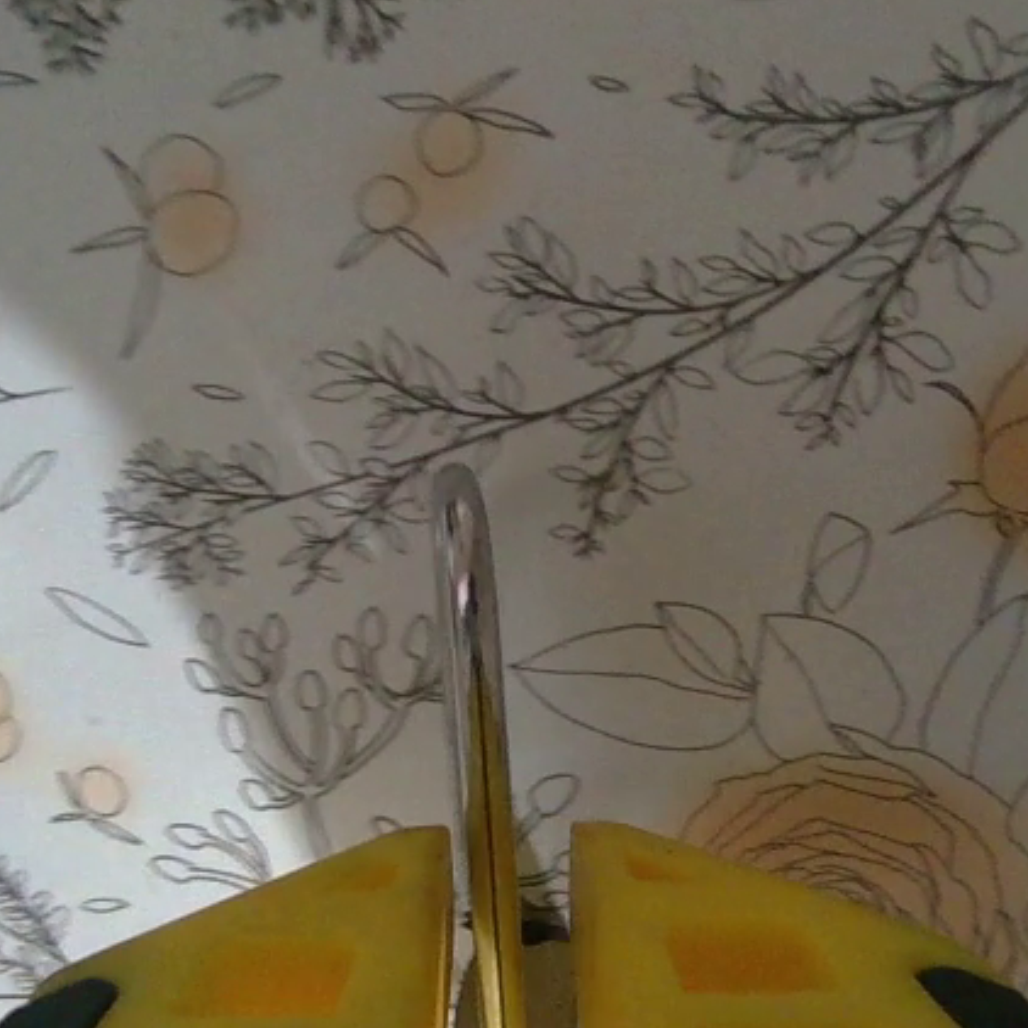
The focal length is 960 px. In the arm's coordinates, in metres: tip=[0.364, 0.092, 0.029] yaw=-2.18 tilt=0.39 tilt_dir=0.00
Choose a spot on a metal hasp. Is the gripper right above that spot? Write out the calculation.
Metal hasp: at (461, 542)
Going straight down, the gripper lands at: (539, 807)
Gap right in the picture ≈ -0.008 m
Gap up in the picture ≈ 0.031 m
Picture right, in the arm's axes = (cos(yaw), sin(yaw)) = (cos(-2.18), sin(-2.18)) = (-0.572, -0.820)
Picture up, in the arm's axes = (-sin(yaw), cos(yaw)) = (0.820, -0.572)
Move = gap right × picture right + gap up × picture up = -0.008 × (-0.572, -0.820) + 0.031 × (0.820, -0.572) = (0.030, -0.011) m
Goal = tip + move = (0.364, 0.092) + (0.030, -0.011) = (0.394, 0.081) m
Length of the move = √(0.030² + (-0.011)²) = 0.032 m
Lined up (within 0.02 m)? 0.032 ≥ 0.02, so no
